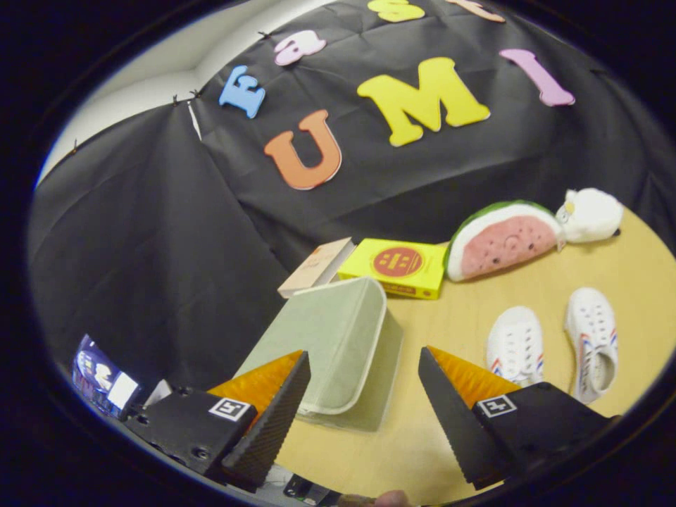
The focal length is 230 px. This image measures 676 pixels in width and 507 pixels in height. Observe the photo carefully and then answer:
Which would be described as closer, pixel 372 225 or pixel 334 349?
pixel 334 349

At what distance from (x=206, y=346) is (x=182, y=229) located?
0.561 metres

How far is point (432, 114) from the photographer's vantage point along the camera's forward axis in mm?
505

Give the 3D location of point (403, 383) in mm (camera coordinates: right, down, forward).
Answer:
(98, 238, 294)

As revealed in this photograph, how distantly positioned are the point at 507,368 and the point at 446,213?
57.8 centimetres

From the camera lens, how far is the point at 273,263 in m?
1.058

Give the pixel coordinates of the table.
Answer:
[619,272]

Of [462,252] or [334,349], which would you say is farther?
[462,252]

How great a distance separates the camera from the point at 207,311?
801mm

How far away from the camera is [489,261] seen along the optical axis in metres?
0.395

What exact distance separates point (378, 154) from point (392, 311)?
544 millimetres

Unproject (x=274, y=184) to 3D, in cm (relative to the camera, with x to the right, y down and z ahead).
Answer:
(-27.2, -33.4, 89.4)

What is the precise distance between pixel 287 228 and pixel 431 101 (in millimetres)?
807

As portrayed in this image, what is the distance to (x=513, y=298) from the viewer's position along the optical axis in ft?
1.059

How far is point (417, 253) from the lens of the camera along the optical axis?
20.55 inches

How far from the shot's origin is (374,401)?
259 millimetres

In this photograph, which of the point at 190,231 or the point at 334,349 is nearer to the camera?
the point at 334,349

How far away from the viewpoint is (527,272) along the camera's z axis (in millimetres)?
354
